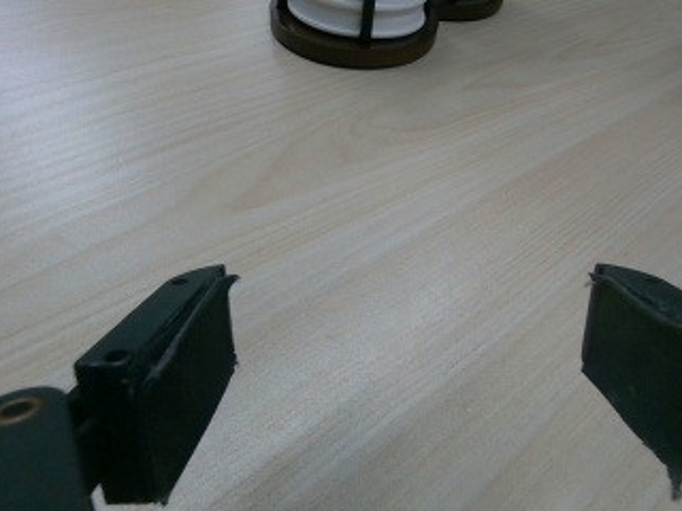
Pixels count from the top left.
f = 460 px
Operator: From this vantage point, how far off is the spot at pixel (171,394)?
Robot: 7.2 cm
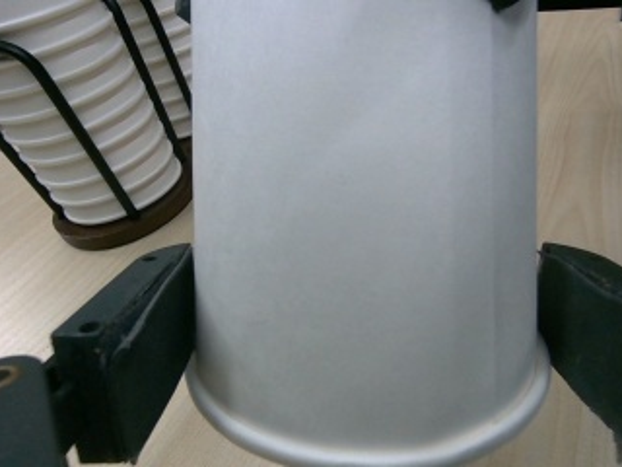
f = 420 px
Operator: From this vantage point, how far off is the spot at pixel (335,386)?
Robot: 6.8 cm
